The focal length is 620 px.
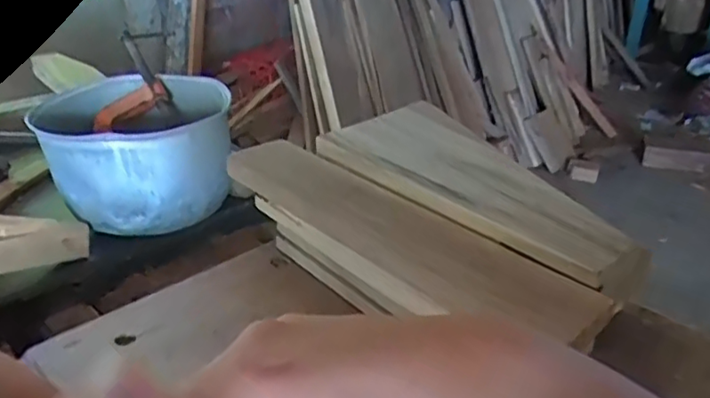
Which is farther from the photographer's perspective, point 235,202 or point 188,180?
point 235,202

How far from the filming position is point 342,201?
550mm

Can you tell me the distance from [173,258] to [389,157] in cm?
37.2

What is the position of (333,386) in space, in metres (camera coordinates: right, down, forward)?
(-0.007, 0.058, 0.190)

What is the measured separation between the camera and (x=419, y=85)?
2.659 meters

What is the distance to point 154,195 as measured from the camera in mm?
742

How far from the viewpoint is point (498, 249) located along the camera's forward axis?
1.568ft

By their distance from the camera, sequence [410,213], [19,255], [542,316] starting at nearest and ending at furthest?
1. [542,316]
2. [410,213]
3. [19,255]

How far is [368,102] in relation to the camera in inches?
99.66

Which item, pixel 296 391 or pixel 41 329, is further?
pixel 41 329

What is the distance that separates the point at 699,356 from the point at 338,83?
209.5 centimetres

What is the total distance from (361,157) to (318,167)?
0.148 ft

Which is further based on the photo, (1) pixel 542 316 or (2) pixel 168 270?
(2) pixel 168 270

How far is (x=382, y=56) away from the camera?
2.606m

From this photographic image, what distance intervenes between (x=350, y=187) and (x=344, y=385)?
391mm

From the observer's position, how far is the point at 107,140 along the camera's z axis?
28.04 inches

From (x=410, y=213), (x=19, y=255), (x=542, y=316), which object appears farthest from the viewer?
(x=19, y=255)

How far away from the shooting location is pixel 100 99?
0.863m

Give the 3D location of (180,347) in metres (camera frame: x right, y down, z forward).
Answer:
(-0.149, 0.127, 0.530)

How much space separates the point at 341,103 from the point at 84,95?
165.7 centimetres

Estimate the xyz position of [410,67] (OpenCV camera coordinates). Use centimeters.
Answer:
(24.1, -57.2, 268.5)

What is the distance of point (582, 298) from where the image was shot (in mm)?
420

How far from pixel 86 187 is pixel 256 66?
7.151 feet
